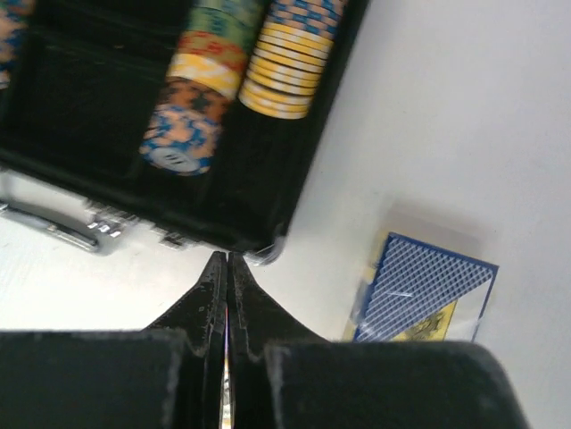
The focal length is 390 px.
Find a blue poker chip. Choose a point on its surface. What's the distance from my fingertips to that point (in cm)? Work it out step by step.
Where the fingertips would meet: at (227, 258), depth ≈ 14.9 cm
Blue poker chip: at (177, 147), depth ≈ 21.4 cm
Forward = object depth - fingertip depth = 21.4 - 14.9 = 6.5 cm
Right of the fingertips ≈ -2.9 cm
Down from the fingertips ≈ -5.4 cm
Total distance = √(forward² + right² + down²) = √(6.5² + (-2.9)² + (-5.4)²) = 8.9 cm
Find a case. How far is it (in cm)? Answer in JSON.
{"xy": [59, 127], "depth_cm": 25.9}
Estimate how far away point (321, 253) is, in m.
0.247
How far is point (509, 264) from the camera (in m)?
0.235
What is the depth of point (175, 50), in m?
0.241
